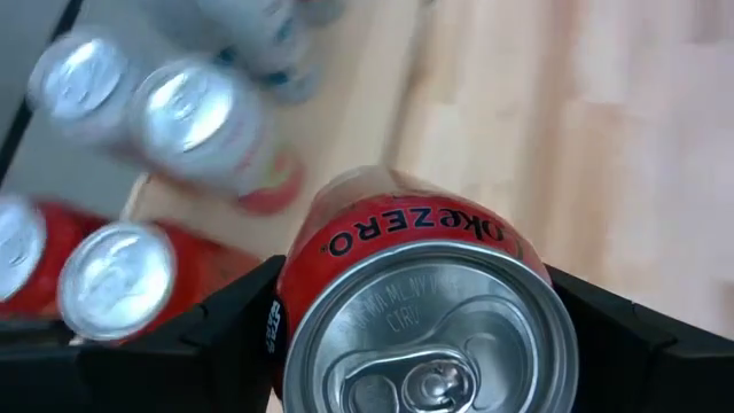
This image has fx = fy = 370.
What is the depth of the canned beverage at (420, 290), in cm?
7.2
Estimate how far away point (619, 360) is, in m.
0.066
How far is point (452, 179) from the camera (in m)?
0.339
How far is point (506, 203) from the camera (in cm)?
33.0
